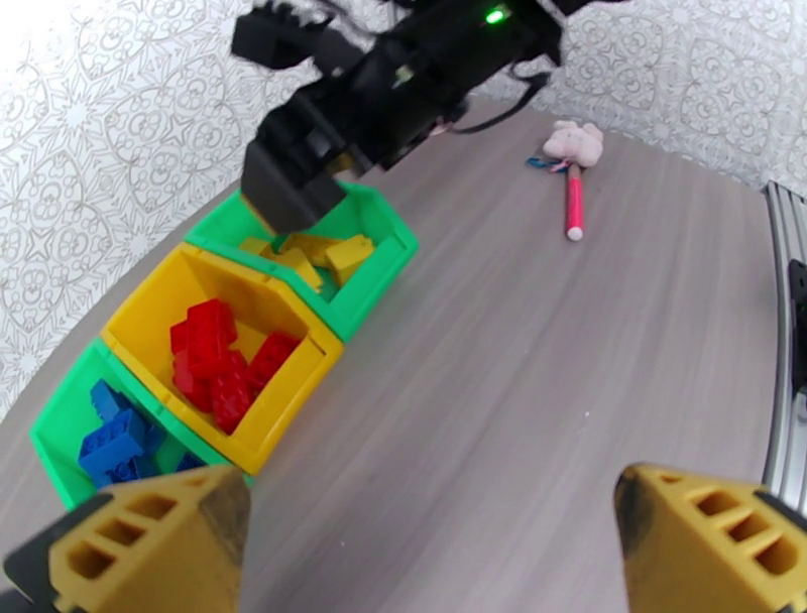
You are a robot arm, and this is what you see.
Laterally, the blue lego @ (119, 442) lies away from the gripper tips by 21.6 cm to the left.
The yellow lego @ (346, 256) lies to the gripper's left.
Projected onto the approach axis, the distance from the fingertips to the yellow lego @ (346, 256) comes to 28.2 cm.
The fingertips would draw level with the blue lego @ (119, 442) after a forward move of 9.2 cm.
